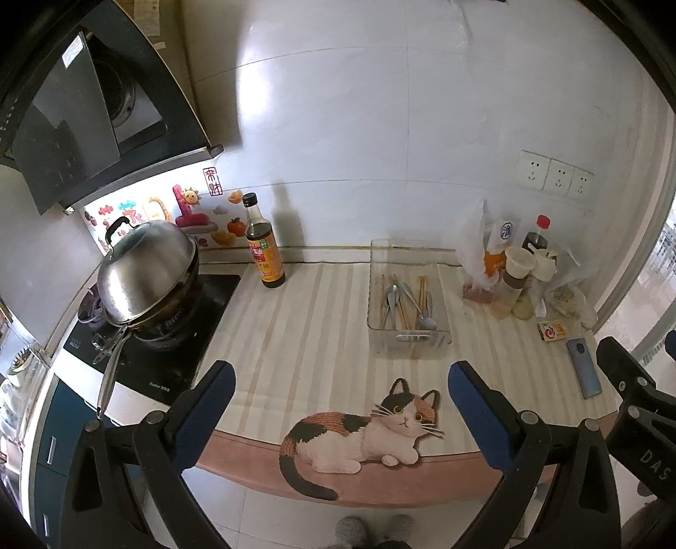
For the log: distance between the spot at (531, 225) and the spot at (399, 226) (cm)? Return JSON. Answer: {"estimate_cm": 37.2}
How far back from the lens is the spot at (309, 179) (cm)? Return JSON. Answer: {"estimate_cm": 55.5}
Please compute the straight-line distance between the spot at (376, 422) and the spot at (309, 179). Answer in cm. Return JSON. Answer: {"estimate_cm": 52.1}
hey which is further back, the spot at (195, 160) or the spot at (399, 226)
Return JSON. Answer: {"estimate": "spot at (399, 226)"}
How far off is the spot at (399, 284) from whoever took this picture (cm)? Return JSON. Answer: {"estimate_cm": 63.0}
